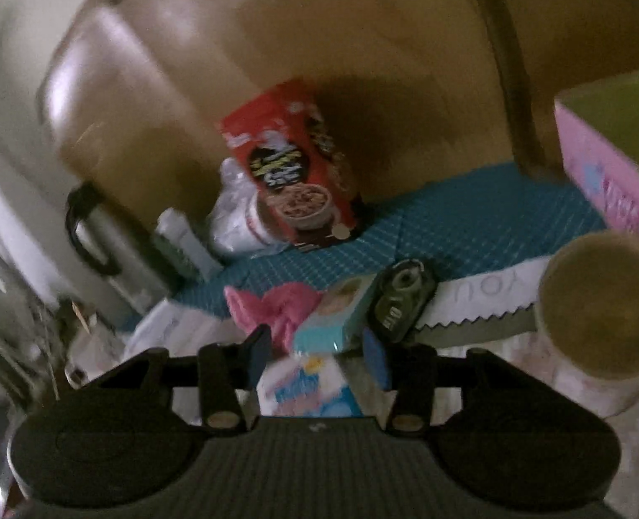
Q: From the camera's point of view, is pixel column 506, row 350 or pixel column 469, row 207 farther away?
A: Pixel column 469, row 207 is further away.
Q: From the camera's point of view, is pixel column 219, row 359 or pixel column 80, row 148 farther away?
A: Pixel column 80, row 148 is further away.
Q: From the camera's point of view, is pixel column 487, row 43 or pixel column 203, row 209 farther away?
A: Pixel column 203, row 209 is further away.
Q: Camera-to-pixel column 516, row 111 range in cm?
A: Roughly 30.2 cm from the viewpoint.
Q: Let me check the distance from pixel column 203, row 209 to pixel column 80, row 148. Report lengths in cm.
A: Estimated: 33.0 cm.
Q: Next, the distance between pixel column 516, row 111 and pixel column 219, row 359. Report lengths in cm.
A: roughly 41.3 cm
